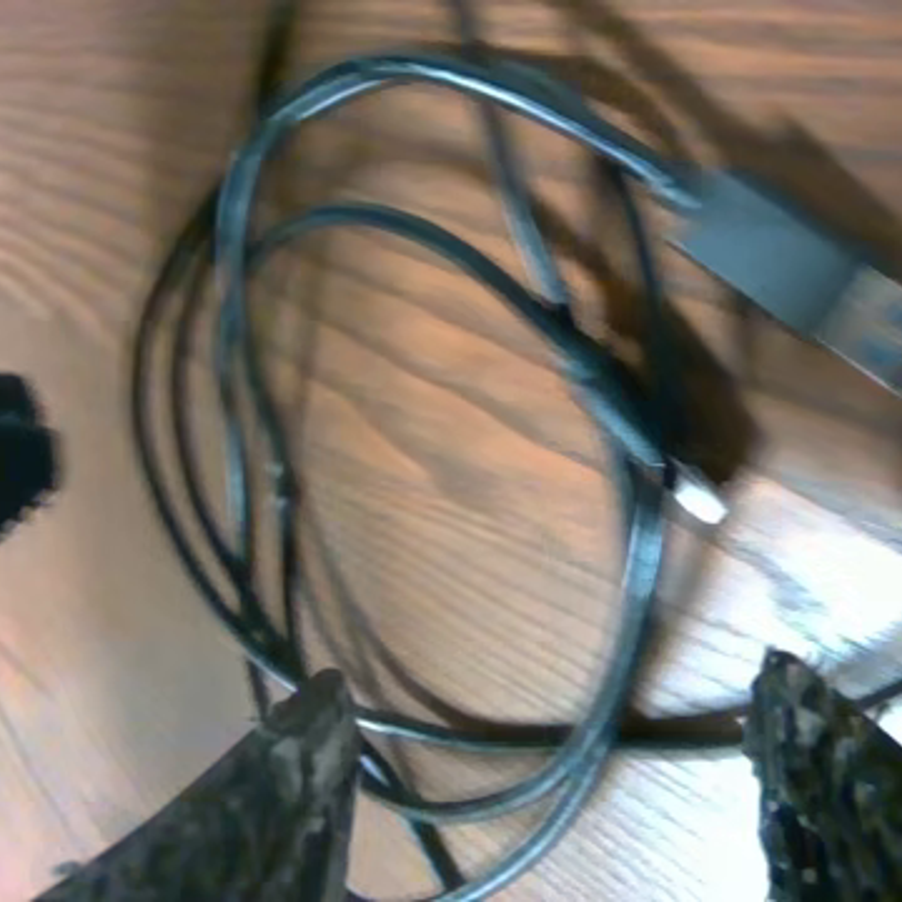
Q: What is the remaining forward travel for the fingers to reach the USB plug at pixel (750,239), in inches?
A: 1.8 in ahead.
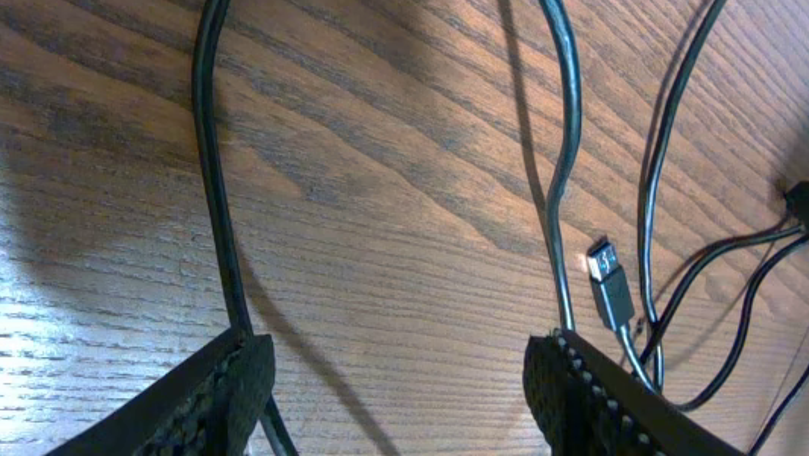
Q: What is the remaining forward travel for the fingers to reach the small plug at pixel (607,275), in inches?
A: 4.2 in ahead.
